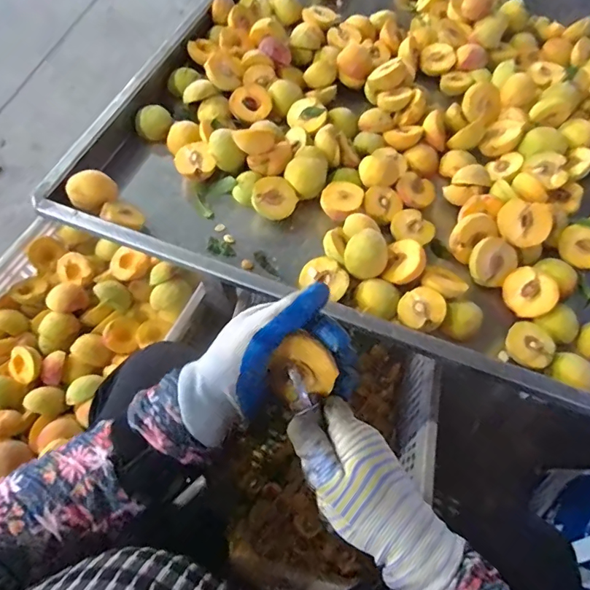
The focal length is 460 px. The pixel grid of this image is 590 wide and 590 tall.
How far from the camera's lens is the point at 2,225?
117.1 cm

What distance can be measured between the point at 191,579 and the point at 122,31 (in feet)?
6.347

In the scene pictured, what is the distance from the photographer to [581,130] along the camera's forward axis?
28.40 inches

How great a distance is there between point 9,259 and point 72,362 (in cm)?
23.5

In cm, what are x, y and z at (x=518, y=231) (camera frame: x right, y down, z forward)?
(32.1, -9.0, 64.0)

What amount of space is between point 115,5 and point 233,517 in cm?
191.1

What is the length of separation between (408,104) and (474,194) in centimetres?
21.8

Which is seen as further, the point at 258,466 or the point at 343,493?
the point at 258,466

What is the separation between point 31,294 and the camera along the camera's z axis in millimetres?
855

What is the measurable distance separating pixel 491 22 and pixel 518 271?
57.2 cm

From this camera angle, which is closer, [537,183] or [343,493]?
[343,493]

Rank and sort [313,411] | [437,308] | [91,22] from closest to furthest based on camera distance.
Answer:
1. [313,411]
2. [437,308]
3. [91,22]

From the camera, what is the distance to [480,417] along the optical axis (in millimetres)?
948

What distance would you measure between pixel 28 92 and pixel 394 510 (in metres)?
1.726

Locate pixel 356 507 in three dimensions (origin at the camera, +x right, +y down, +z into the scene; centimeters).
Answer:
(4.4, 14.9, 31.7)

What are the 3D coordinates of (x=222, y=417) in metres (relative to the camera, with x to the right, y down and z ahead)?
(-0.056, 0.097, 0.361)

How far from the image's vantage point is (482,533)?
90.4 cm

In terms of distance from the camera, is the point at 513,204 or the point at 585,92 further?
the point at 585,92

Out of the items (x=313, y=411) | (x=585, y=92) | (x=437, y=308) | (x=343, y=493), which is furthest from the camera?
(x=585, y=92)

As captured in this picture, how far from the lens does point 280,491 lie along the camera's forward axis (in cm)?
77.3

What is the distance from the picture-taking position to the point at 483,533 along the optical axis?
2.957ft

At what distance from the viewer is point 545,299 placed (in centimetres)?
60.8

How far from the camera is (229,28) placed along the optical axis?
0.891 metres
